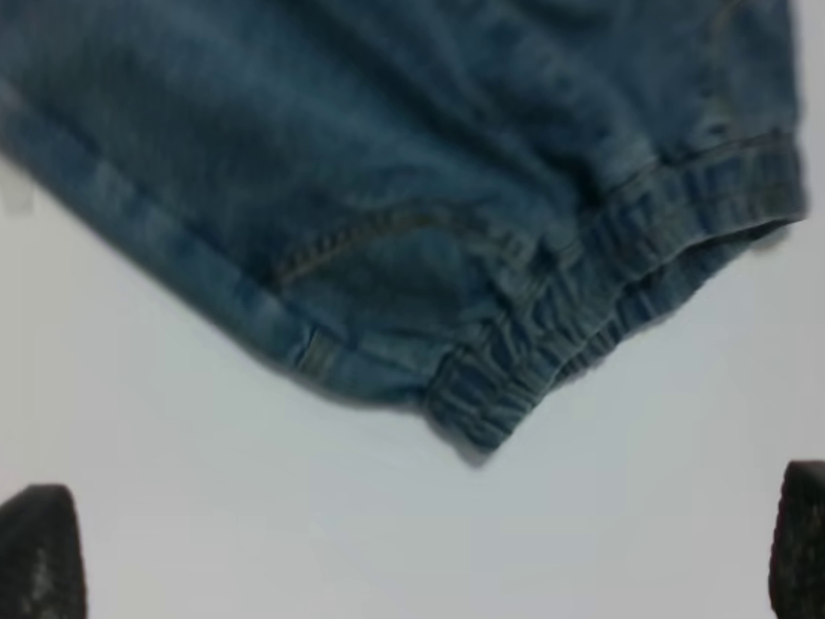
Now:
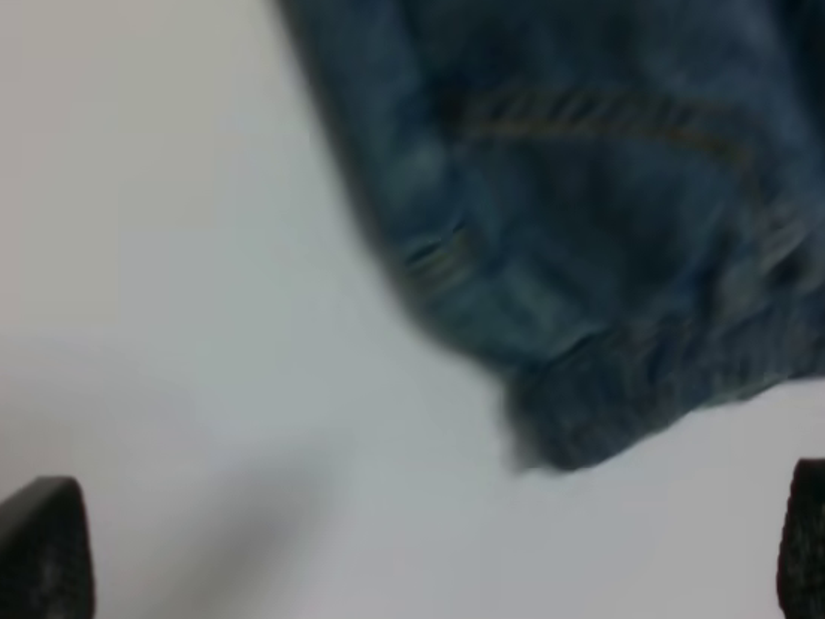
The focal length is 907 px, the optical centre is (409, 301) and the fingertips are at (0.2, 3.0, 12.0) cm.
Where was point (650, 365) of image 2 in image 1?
[497, 357]
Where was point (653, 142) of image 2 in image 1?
[384, 236]
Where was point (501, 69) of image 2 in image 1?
[278, 244]
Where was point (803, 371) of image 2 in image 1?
[634, 315]
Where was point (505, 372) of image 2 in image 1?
[409, 403]
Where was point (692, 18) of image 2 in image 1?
[347, 174]
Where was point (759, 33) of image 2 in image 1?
[408, 154]
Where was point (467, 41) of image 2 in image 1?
[250, 240]
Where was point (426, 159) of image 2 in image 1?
[269, 306]
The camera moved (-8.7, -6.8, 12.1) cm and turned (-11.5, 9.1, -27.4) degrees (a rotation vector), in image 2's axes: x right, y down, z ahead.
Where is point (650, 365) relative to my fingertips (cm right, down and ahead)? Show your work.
In image 1: (497, 357)
Lens distortion: small
Without the rotation = (497, 357) rotated by (11.5, -9.1, 27.4) degrees = (365, 181)
Disparity in x = 365 - 650 = -285 px
Pixels from centre = 365 - 409 = -44 px
Depth = (focal length * move right - pixels from centre * move ahead) / disparity = (907 * (-8.7) - (-44) * 12.1) / (-285) = (-7890.9 - (-532.4)) / (-285) = -7358.5 / (-285) = 25.8 cm
Right of the camera = (x - centre x) * depth / focal length = (650 - 409) * 25.8 / 907 = 6.9 cm
Down from the camera = (y - centre y) * depth / focal length = (365 - 301) * 25.8 / 907 = 1.8 cm
From the fingertips = (right, down, depth) - fingertips = (6.9, 1.8, 25.8) - (0.2, 3.0, 12.0) = (6.7, -1.2, 13.8) cm
Between the fingers? no
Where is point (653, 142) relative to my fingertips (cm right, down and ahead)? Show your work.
In image 1: (384, 236)
Lens distortion: small
Without the rotation = (384, 236) rotated by (11.5, -9.1, 27.4) degrees = (319, 13)
Disparity in x = 319 - 653 = -334 px
Pixels from centre = 319 - 409 = -90 px
Depth = (focal length * move right - pixels from centre * move ahead) / disparity = (907 * (-8.7) - (-90) * 12.1) / (-334) = (-7890.9 - (-1089)) / (-334) = -6801.9 / (-334) = 20.4 cm
Right of the camera = (x - centre x) * depth / focal length = (653 - 409) * 20.4 / 907 = 5.5 cm
Down from the camera = (y - centre y) * depth / focal length = (142 - 301) * 20.4 / 907 = -3.6 cm
From the fingertips = (right, down, depth) - fingertips = (5.5, -3.6, 20.4) - (0.2, 3.0, 12.0) = (5.3, -6.6, 8.4) cm
Between the fingers? no
